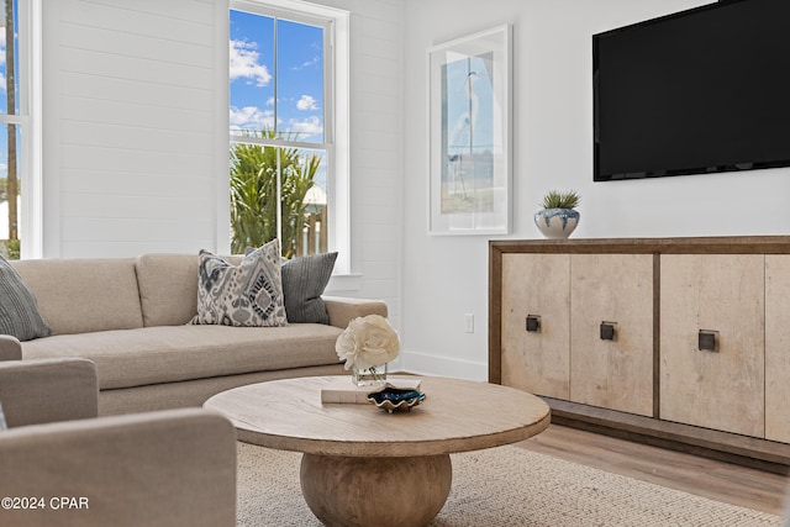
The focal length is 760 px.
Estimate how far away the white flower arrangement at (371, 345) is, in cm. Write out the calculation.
Edge pixels: (335, 343), (400, 343)
Physical size ~ 19.6 cm
Apparent size = 400 - 335 = 65 px
Depth = focal length * physical size / apparent size = 760 * 19.6 / 65 = 229.2 cm
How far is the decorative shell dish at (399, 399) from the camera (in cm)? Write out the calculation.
Edge pixels: (367, 396), (421, 403)
Physical size ~ 15.8 cm
Apparent size = sqrt((421 - 367)**2 + (403 - 396)**2) = 54 px
Depth = focal length * physical size / apparent size = 760 * 15.8 / 54 = 222.4 cm
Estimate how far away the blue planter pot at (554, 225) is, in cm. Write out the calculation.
Edge pixels: (534, 220), (579, 220)
Physical size ~ 22.8 cm
Apparent size = 579 - 534 = 45 px
Depth = focal length * physical size / apparent size = 760 * 22.8 / 45 = 385.1 cm
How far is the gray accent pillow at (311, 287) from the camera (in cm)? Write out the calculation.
Edge pixels: (309, 255), (309, 323)
Physical size ~ 35.2 cm
Apparent size = 323 - 255 = 68 px
Depth = focal length * physical size / apparent size = 760 * 35.2 / 68 = 393.4 cm
